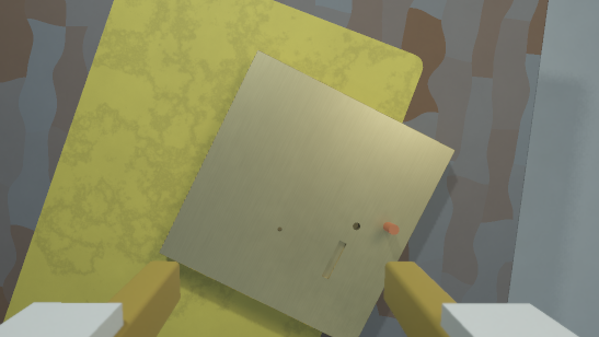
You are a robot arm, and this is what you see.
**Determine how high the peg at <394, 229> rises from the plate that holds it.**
Around 2 cm.

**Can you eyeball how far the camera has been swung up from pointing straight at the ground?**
Around 3 deg.

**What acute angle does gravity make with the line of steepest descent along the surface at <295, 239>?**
Around 90 deg.

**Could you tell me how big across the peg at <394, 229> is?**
Around 1 cm.

